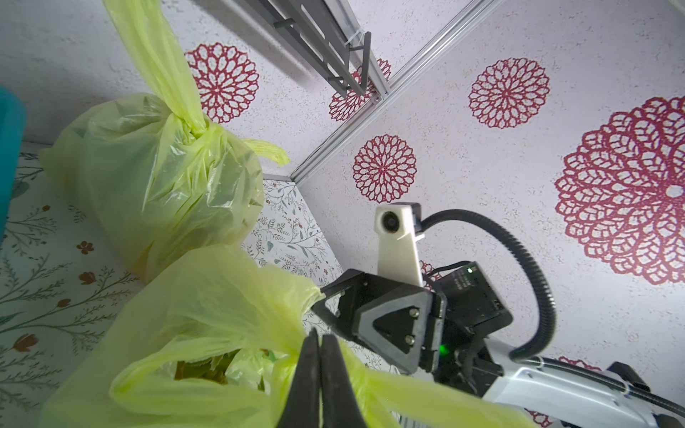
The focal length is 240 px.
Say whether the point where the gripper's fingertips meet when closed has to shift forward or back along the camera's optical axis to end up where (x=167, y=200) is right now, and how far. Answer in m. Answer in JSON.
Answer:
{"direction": "forward", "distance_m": 0.119}

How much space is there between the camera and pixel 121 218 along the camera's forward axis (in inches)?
8.79

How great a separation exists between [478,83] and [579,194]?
1.169ft

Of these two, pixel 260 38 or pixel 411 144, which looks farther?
pixel 411 144

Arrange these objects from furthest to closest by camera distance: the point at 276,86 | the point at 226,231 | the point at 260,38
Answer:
1. the point at 276,86
2. the point at 260,38
3. the point at 226,231

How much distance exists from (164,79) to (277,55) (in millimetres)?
328

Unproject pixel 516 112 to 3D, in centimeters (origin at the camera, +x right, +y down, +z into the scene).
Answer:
(49.6, -24.3, 61.9)

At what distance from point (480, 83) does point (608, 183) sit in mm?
367

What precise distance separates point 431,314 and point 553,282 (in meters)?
0.658

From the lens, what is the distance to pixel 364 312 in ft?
0.532

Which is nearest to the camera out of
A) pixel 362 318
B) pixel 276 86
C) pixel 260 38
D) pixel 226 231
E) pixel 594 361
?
pixel 362 318

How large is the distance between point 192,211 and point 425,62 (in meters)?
0.732

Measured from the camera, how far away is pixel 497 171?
64.7 centimetres

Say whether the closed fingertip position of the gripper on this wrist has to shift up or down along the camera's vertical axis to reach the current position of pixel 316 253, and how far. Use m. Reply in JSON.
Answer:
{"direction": "down", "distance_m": 0.062}

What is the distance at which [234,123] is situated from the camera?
0.526m

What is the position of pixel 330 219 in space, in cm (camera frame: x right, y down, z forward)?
(1.7, 2.7, 88.3)

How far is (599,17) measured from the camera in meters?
0.540

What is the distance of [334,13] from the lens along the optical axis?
405 millimetres

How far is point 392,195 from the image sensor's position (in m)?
0.780

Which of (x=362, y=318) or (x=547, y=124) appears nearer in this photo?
(x=362, y=318)

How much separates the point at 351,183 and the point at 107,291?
674mm

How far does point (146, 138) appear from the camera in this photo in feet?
0.661

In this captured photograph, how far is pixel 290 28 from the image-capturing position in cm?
30.4

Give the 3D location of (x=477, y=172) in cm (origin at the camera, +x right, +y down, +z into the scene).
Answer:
(42.5, -10.4, 66.8)

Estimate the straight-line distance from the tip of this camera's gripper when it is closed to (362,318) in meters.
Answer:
0.072

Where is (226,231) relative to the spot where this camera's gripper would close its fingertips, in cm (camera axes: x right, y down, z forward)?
(-11.0, -3.0, 16.9)

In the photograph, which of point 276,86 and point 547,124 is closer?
point 276,86
